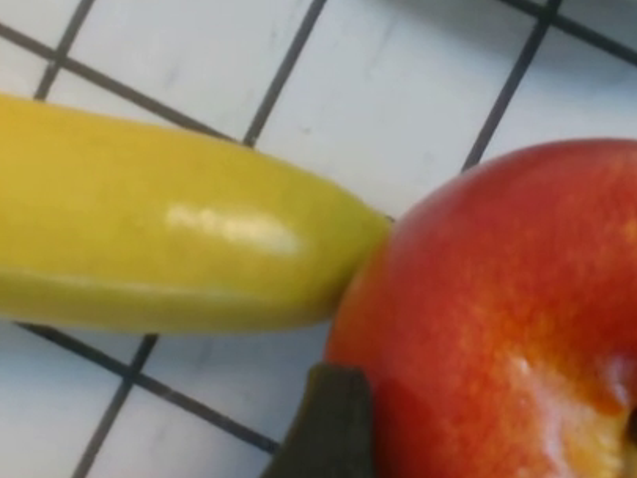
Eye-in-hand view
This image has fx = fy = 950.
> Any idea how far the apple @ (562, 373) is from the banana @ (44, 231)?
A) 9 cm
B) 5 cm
A
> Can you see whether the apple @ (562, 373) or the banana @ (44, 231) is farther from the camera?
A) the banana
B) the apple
A
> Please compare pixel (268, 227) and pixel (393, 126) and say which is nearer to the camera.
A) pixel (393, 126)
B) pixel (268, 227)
B
